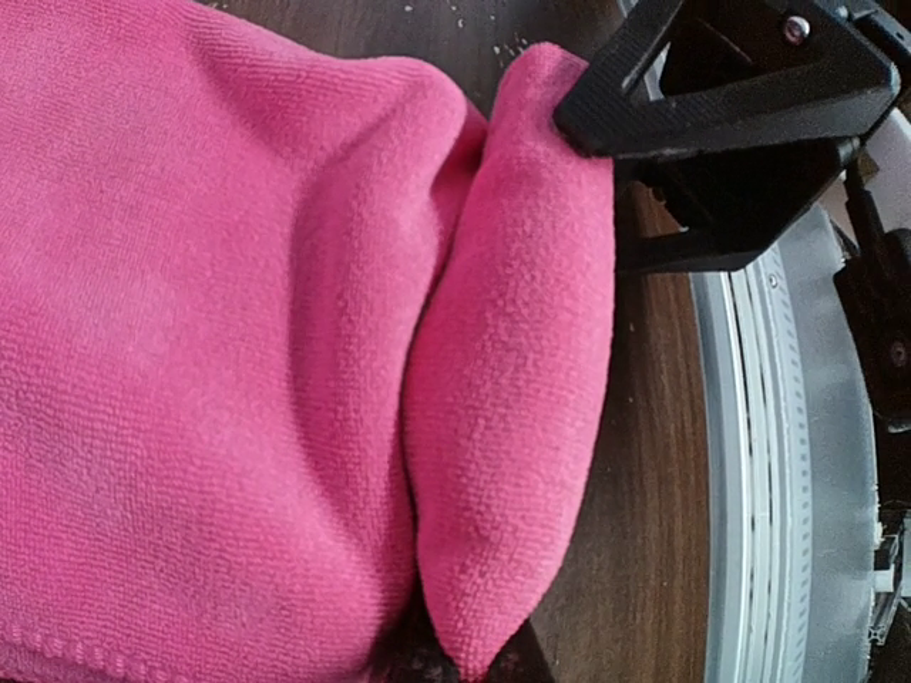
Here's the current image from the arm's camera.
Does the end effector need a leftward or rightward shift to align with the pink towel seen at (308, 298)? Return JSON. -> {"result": "left"}
